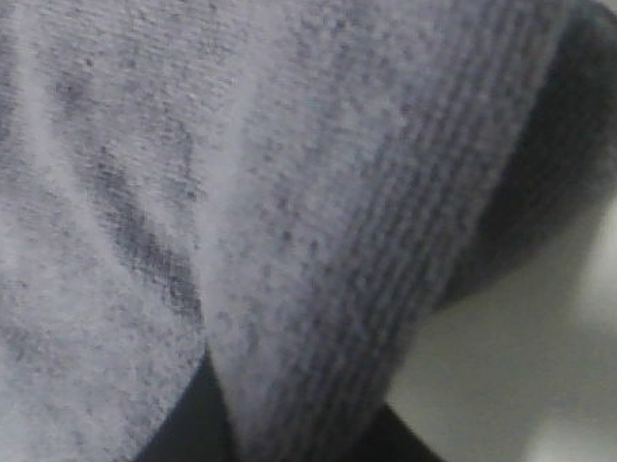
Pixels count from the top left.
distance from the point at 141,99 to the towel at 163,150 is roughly 1.0 centimetres
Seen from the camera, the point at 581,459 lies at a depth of 11.0 centimetres.
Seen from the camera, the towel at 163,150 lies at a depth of 12.1 centimetres.
